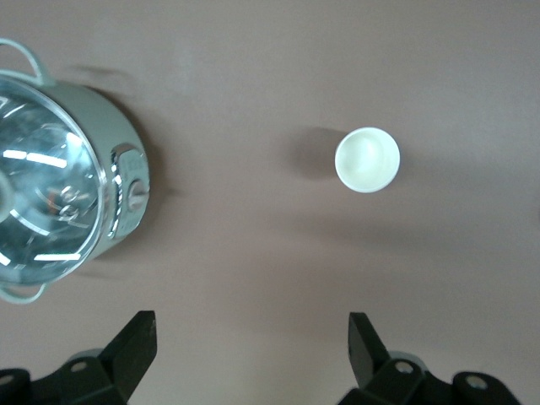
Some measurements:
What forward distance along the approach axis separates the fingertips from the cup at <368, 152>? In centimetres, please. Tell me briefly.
The cup at <368, 152> is 31.4 centimetres ahead.
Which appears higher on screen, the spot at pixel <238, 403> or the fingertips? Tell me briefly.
The fingertips are higher in the photo.
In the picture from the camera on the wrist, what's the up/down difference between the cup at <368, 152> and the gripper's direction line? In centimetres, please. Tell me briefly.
Move 11.2 centimetres up.
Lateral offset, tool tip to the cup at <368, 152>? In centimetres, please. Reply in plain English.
14.6 centimetres to the right to line up with the cup at <368, 152>.
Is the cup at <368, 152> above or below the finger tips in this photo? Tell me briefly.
The cup at <368, 152> appears above the finger tips in the photo.
